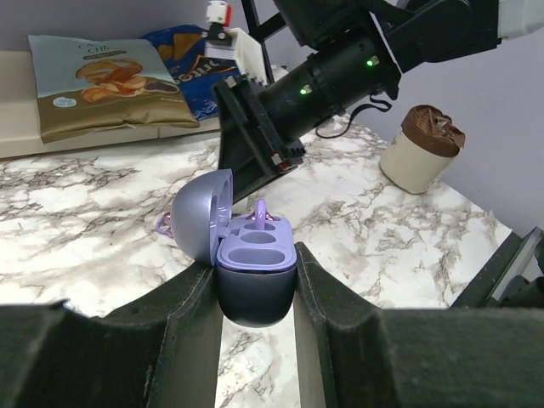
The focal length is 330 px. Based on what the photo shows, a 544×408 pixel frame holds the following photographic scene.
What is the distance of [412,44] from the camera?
243mm

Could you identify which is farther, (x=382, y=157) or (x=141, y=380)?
(x=382, y=157)

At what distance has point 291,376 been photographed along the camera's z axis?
0.983 feet

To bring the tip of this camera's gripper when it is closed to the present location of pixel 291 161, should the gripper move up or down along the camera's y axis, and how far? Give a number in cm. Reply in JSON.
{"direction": "up", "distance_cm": 6.3}

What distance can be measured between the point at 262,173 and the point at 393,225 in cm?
30.0

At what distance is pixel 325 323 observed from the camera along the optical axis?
0.208 feet

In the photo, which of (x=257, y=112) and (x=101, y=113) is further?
(x=101, y=113)

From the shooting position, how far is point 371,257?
45.4 cm

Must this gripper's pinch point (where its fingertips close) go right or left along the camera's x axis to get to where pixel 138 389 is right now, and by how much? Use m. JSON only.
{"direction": "left", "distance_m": 0.017}

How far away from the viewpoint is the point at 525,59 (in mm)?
586

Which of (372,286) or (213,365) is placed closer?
(213,365)

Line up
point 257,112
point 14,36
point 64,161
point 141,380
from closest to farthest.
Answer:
point 141,380
point 257,112
point 64,161
point 14,36

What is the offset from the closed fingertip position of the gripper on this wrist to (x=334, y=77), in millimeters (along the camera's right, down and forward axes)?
(57, -128, 129)

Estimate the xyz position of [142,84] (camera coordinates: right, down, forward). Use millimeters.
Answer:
(-192, -179, 480)

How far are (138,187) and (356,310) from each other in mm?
394

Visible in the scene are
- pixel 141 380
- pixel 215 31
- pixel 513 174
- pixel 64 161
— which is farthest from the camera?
pixel 513 174

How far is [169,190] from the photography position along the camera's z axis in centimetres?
43.1

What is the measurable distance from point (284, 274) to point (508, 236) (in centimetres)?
67.1

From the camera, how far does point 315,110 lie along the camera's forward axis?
0.962 feet

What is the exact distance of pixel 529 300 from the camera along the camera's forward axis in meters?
0.416

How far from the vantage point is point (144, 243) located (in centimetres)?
35.9

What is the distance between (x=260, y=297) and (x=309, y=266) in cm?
2.0

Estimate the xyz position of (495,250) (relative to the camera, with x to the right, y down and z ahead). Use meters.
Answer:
(0.380, 0.072, 0.565)

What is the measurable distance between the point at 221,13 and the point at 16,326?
1.083 feet

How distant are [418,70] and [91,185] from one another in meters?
0.676

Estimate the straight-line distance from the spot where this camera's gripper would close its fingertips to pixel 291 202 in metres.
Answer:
0.343

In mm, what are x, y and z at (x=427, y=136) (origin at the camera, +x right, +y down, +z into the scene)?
(255, -119, 549)
